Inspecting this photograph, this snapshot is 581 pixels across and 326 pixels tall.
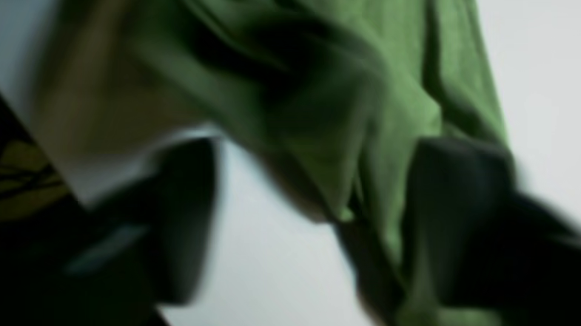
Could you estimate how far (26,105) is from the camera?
0.146 meters

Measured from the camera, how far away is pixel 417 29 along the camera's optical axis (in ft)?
0.668

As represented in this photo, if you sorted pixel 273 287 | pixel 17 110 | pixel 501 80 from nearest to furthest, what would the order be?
1. pixel 17 110
2. pixel 273 287
3. pixel 501 80

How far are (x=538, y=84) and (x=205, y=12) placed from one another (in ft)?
0.930

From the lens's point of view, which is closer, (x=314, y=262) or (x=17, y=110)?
(x=17, y=110)

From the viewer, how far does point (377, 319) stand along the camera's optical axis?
21.5cm

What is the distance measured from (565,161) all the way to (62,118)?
1.232ft

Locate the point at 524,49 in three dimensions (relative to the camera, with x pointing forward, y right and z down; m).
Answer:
(0.300, 0.180, -0.088)

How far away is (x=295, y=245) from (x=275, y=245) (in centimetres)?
1.1

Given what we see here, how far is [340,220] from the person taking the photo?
0.691 feet

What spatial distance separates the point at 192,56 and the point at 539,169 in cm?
29.9

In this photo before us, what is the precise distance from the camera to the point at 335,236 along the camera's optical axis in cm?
21.2

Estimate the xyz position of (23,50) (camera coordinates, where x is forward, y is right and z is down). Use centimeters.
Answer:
(14.6, -9.0, -3.8)

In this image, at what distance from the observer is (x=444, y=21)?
213 mm

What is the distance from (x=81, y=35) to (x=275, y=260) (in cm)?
12.3

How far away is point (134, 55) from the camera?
0.511 feet

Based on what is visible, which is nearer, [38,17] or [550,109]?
[38,17]

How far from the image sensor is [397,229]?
205 millimetres

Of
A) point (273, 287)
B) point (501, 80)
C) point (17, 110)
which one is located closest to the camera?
point (17, 110)

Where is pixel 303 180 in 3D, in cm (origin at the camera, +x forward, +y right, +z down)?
(20.1, 0.7, 0.9)

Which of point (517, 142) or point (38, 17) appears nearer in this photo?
point (38, 17)

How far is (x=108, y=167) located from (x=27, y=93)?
0.035 m

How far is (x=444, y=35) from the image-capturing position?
0.212m
